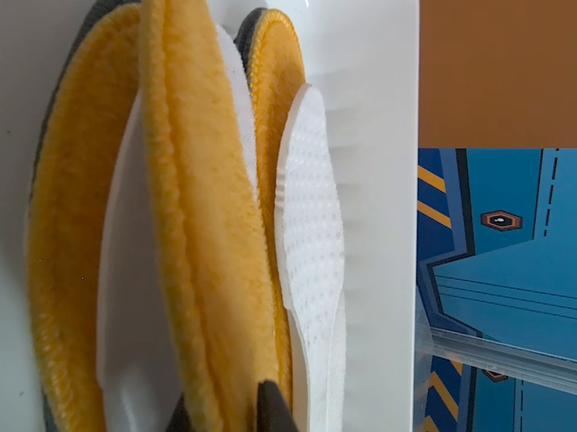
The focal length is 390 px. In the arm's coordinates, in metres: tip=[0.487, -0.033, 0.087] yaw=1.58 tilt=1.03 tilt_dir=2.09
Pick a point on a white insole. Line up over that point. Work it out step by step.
White insole: at (306, 215)
Where the gripper would land: (74, 338)
Error right in the image ≈ 0.089 m
Error up in the image ≈ 0.033 m
Image right, in the arm's axes = (cos(yaw), sin(yaw)) = (cos(1.58), sin(1.58)) = (-0.009, 1.000)
Image up, in the arm's axes = (-sin(yaw), cos(yaw)) = (-1.000, -0.009)
Move = error right * image right + error up * image up = 0.089 * (-0.009, 1.000) + 0.033 * (-1.000, -0.009) = (-0.034, 0.089) m
New position = tip + move = (0.487, -0.033) + (-0.034, 0.089) = (0.453, 0.056) m
Length of the move = sqrt((-0.034)^2 + 0.089^2) = 0.095 m
Already lined up (within 0.02 m)? 0.095 >= 0.02, so no
